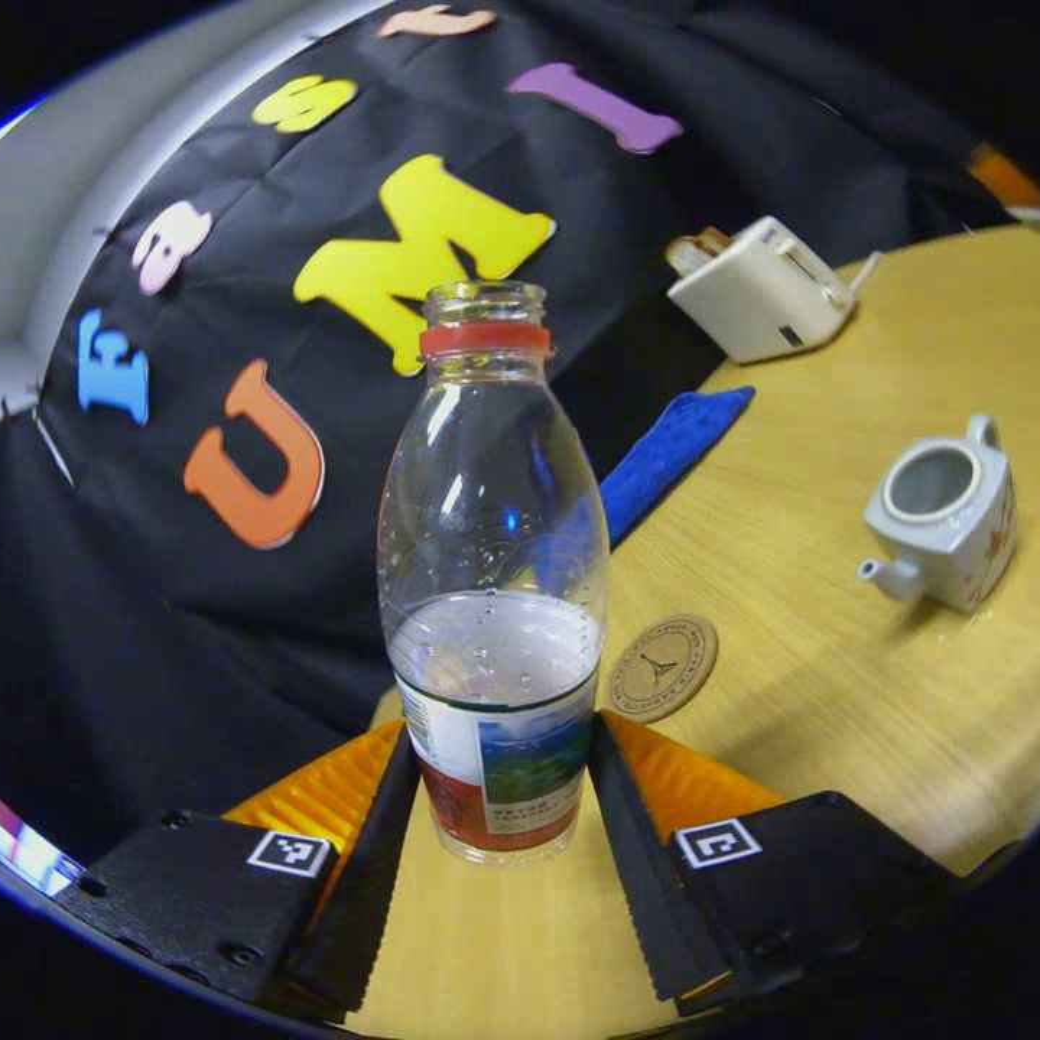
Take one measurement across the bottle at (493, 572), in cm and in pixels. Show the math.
Real span ≈ 5.3 cm
Endpoints: (377, 572), (607, 572)
Span in pixels = 607 − 377 = 230 px
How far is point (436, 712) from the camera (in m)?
0.10
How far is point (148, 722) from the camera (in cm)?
56.4
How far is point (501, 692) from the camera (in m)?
0.10
